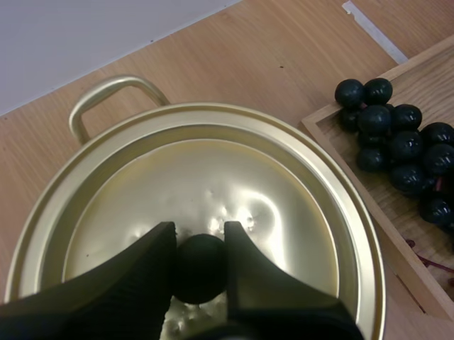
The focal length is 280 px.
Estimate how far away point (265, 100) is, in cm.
24.4
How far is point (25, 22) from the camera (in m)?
0.245
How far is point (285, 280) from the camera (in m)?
0.071
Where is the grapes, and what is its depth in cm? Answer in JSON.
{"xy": [400, 152], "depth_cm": 17.8}
